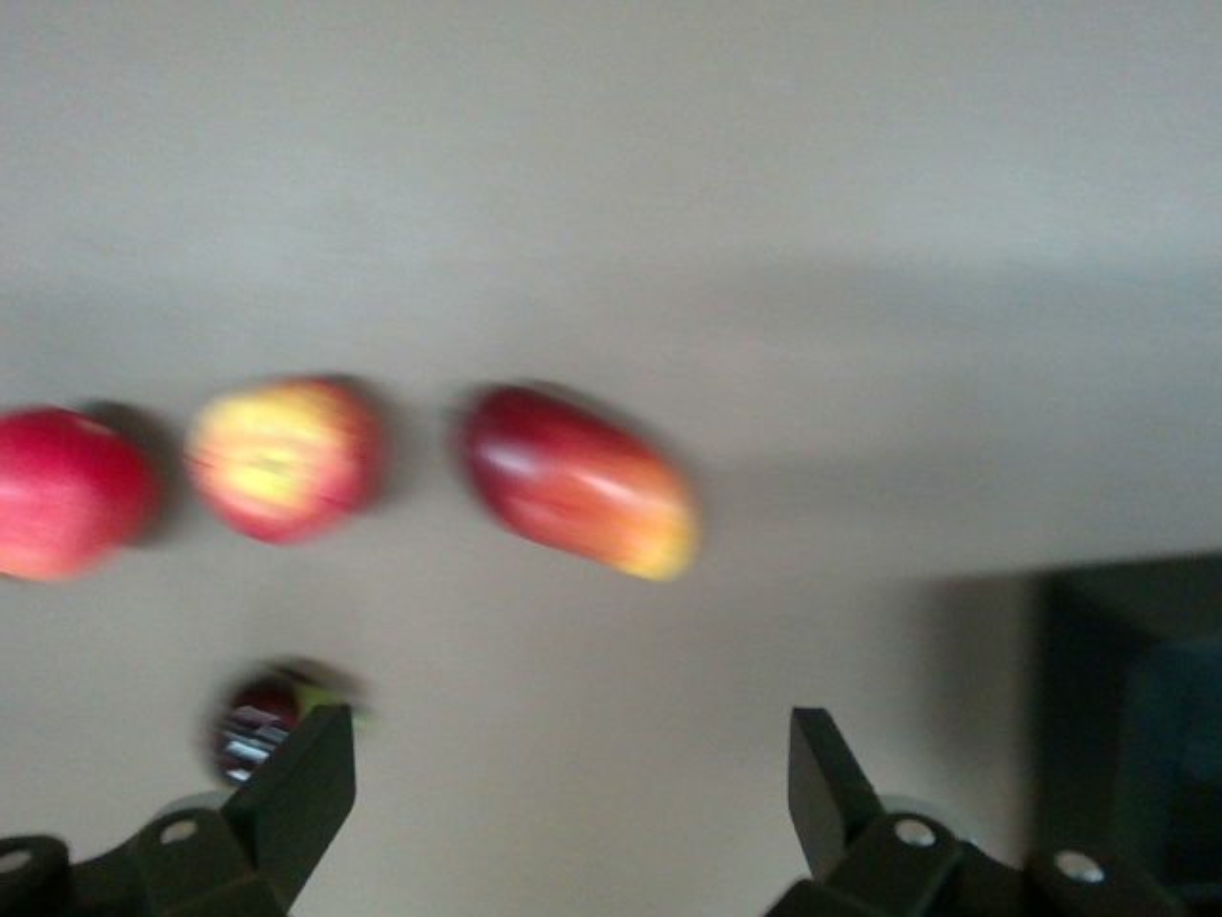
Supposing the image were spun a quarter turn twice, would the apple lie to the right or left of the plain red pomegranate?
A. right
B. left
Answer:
B.
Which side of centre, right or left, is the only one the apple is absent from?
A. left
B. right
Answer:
B.
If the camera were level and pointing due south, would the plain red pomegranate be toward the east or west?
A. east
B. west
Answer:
A.
